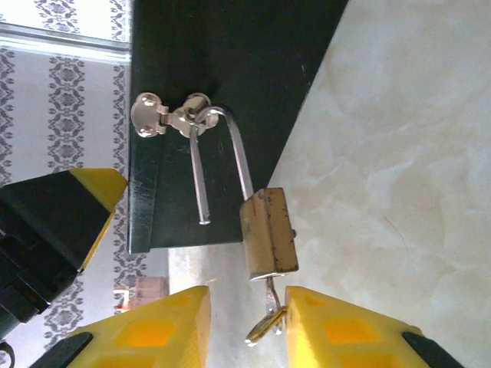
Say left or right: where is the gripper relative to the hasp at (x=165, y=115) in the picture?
right
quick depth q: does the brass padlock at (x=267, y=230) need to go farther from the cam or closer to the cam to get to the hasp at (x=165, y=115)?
farther
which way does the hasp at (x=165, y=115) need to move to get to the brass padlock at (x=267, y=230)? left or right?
right
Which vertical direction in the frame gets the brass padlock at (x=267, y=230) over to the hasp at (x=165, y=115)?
up
